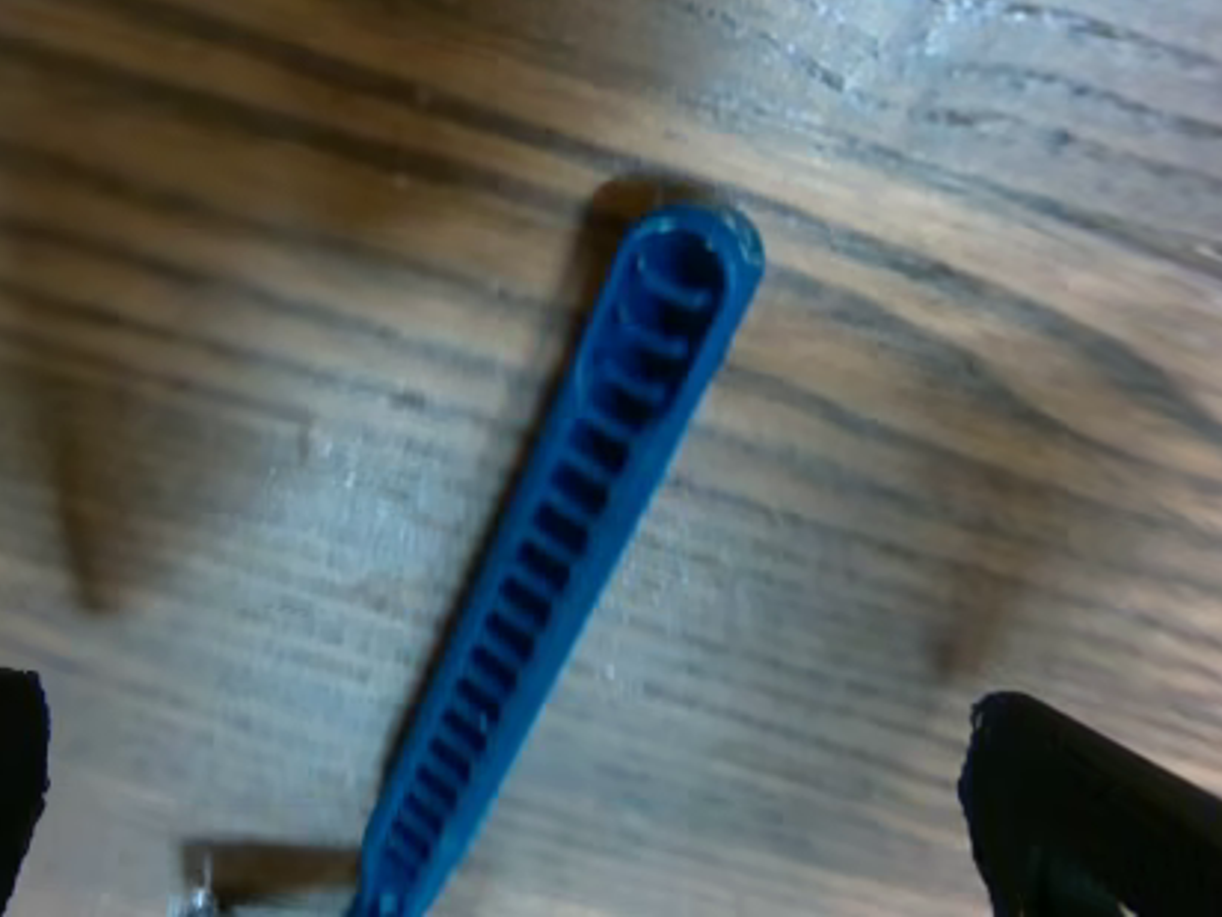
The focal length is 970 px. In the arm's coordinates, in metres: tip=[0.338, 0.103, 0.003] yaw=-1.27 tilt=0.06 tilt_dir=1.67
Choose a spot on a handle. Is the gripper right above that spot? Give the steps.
Handle: pixel (573, 532)
Spot straight below the gripper: (495, 692)
Offset right in the image ~ 0.007 m
Offset up in the image ~ 0.019 m
Image right, in the arm's axes = (cos(yaw), sin(yaw)) = (cos(-1.27), sin(-1.27)) = (0.296, -0.955)
Image up, in the arm's axes = (-sin(yaw), cos(yaw)) = (0.955, 0.296)
Move = offset right * image right + offset up * image up = 0.007 * (0.296, -0.955) + 0.019 * (0.955, 0.296) = (0.020, -0.001) m
Goal = tip + move = (0.338, 0.103) + (0.020, -0.001) = (0.358, 0.102) m
Distance to move = sqrt(0.020**2 + (-0.001)**2) = 0.02002 m
Lined up (within 0.02 m)? 0.02002 >= 0.02, so no
